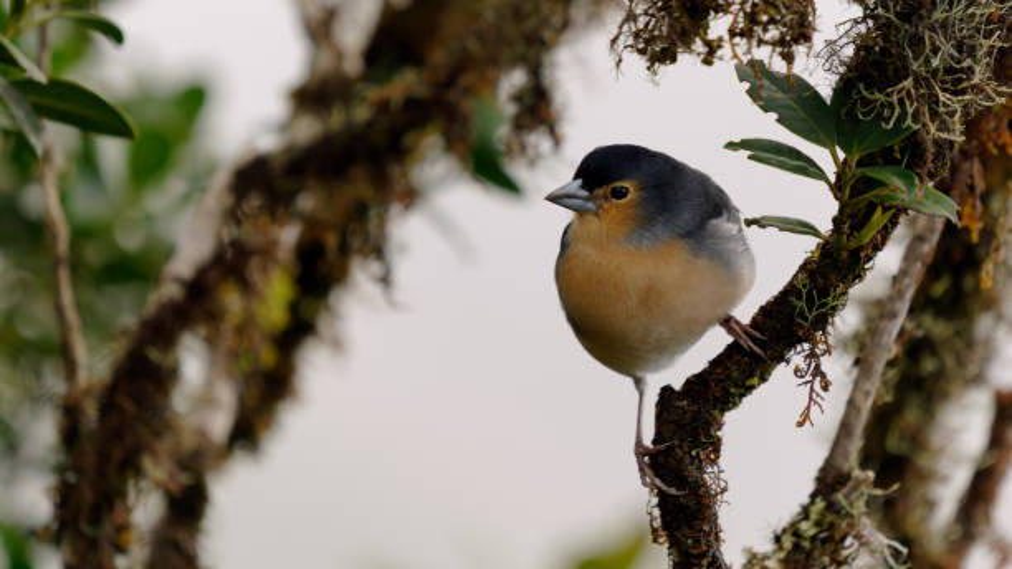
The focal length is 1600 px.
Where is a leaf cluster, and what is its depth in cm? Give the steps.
Location: (840, 149)
Edges: (736, 70), (954, 220)
Size in the image = √((954 − 736)² + (220 − 70)²) = 265 px
Actual size ≈ 7.2 cm
Distance = focal length × actual size ÷ size in the image = 1600 × 7.2 ÷ 265 = 43.5 cm
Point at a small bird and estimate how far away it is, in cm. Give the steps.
Location: (649, 267)
Edges: (639, 148), (668, 492)
Size in the image = √((668 − 639)² + (492 − 148)²) = 345 px
Actual size ≈ 11.1 cm
Distance = focal length × actual size ÷ size in the image = 1600 × 11.1 ÷ 345 = 51.5 cm
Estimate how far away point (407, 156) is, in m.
0.75
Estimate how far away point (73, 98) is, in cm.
49.6
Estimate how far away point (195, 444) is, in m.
0.72
